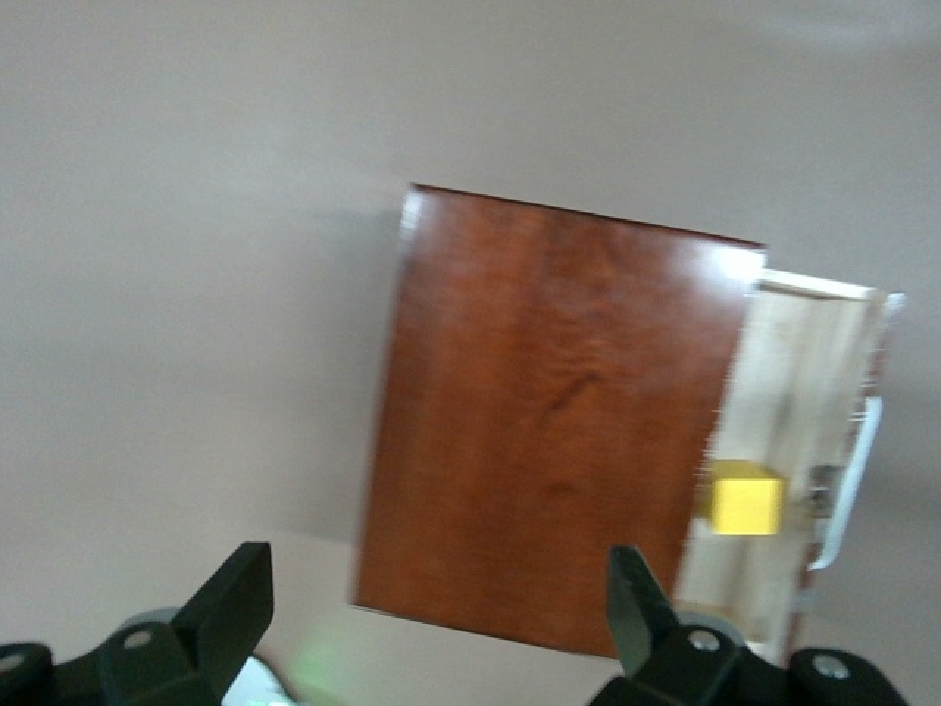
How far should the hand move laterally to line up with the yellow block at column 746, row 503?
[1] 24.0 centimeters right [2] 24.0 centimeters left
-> 1
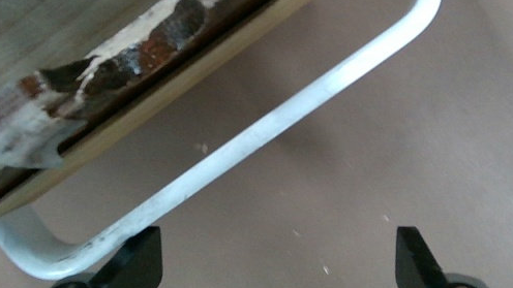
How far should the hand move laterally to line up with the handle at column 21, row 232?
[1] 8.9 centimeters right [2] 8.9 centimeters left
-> 2
